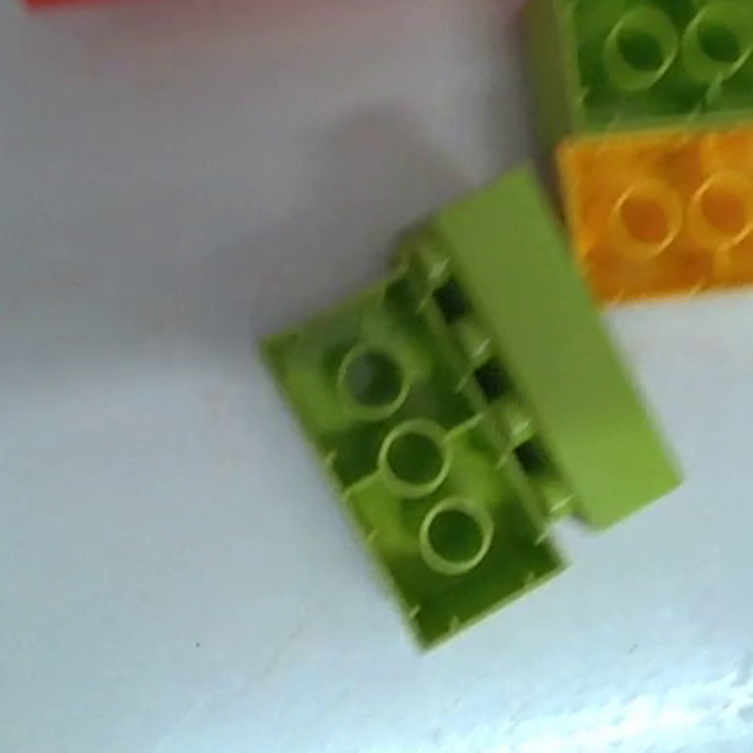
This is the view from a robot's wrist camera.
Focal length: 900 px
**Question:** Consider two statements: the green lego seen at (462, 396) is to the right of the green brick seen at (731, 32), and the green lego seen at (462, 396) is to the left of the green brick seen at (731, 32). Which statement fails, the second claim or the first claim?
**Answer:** the first claim

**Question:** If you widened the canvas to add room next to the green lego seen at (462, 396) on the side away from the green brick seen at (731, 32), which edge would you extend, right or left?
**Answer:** left

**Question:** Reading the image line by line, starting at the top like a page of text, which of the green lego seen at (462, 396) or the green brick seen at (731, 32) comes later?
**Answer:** the green lego

